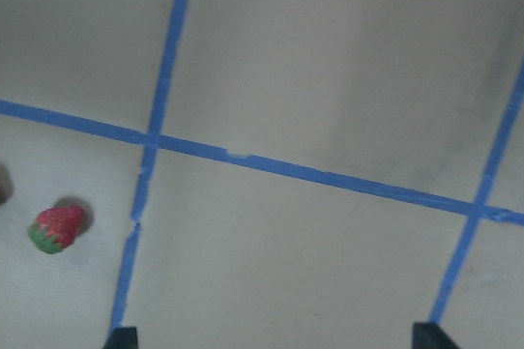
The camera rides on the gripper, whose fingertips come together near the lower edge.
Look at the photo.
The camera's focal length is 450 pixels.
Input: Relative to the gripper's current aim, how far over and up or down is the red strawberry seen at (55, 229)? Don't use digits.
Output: Five inches to the left / zero inches up.
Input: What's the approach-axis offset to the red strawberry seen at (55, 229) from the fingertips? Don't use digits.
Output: Six inches.
